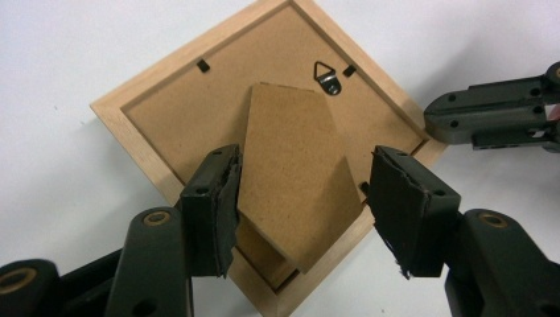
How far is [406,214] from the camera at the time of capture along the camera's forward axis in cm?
7.3

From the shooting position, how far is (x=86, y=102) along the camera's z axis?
0.504 ft

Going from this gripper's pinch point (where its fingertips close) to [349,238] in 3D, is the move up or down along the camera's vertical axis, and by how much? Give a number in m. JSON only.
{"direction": "down", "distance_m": 0.027}

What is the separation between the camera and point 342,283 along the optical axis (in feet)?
0.481

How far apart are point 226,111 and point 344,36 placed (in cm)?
7.4

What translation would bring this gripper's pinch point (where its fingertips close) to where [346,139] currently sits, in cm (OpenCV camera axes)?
(2.3, -1.7, 2.5)

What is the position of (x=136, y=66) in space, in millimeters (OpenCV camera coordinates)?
(-82, -53, 163)

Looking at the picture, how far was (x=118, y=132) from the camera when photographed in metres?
0.121

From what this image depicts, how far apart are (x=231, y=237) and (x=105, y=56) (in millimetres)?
144

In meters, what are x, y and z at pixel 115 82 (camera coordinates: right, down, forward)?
(-0.092, -0.043, 0.159)

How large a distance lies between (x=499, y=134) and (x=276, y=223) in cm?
10.1

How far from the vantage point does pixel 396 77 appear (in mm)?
184

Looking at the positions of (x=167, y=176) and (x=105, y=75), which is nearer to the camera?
(x=167, y=176)

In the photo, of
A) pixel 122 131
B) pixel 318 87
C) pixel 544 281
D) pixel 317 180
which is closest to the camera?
pixel 544 281

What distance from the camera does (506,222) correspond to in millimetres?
61

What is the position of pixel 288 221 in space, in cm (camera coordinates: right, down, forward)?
(0.3, 1.9, 8.8)

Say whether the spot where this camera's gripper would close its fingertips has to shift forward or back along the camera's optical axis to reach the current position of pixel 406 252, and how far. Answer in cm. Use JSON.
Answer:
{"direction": "back", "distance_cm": 4.1}

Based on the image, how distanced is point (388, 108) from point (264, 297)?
0.350 ft

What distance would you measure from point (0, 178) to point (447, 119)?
20.9 cm

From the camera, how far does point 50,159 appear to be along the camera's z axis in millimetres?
144

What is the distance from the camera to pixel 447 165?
0.566 feet

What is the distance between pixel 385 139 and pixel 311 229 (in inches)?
2.98

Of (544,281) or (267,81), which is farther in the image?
(267,81)

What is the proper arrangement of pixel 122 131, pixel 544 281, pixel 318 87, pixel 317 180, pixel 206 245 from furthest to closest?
pixel 318 87
pixel 122 131
pixel 317 180
pixel 206 245
pixel 544 281

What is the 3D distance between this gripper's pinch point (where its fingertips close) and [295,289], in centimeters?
4.5

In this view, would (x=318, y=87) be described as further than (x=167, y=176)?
Yes

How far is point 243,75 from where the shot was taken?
0.458 ft
